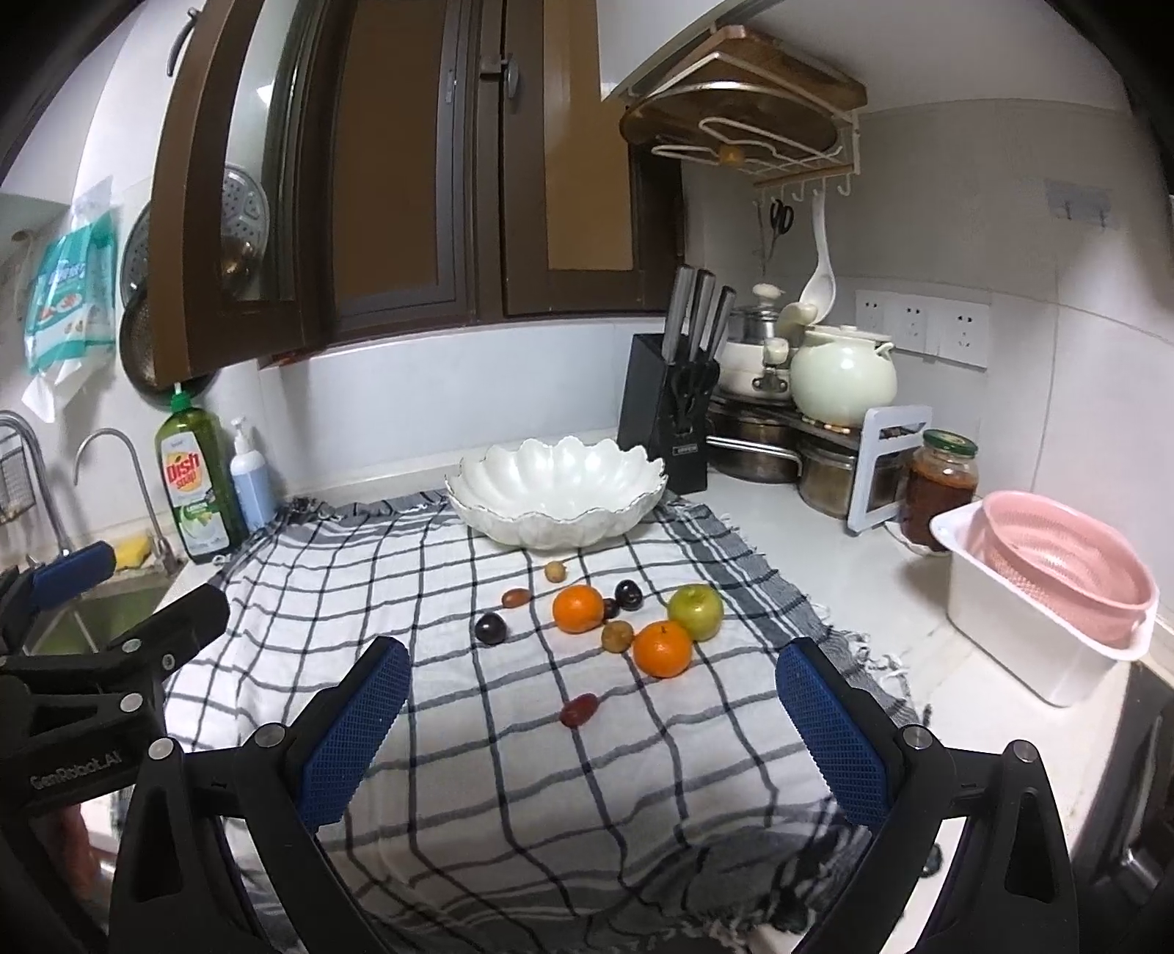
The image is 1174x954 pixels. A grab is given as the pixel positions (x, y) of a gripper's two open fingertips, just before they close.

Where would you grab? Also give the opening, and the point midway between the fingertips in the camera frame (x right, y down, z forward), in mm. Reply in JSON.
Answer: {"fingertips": [[566, 699], [597, 730]], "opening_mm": 39, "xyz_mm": [-9, 150, 301]}

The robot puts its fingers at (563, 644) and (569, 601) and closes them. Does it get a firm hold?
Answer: Yes

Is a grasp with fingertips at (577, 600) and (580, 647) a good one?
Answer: Yes

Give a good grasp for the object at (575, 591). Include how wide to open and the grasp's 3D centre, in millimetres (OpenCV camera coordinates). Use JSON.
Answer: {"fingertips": [[540, 636], [618, 609]], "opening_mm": 77, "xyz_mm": [-12, 103, 389]}

